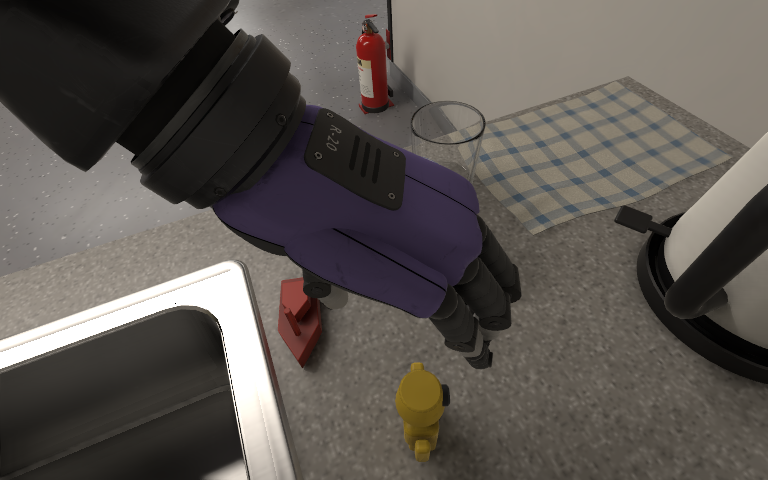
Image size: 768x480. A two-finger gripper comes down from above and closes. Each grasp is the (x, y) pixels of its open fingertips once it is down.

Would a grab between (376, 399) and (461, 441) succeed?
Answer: Yes

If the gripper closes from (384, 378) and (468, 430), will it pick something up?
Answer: Yes

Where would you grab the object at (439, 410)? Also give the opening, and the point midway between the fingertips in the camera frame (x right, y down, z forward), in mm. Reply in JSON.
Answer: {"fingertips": [[383, 398], [455, 436]], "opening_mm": 54, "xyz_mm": [23, 121, 277]}

